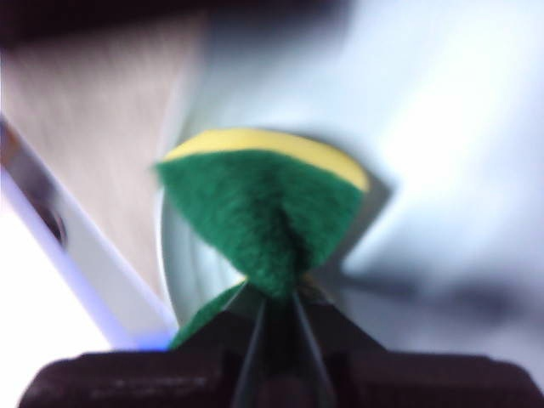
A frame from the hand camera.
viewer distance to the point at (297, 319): 9.7 cm
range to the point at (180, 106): 16.8 cm
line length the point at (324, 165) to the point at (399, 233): 4.0 cm
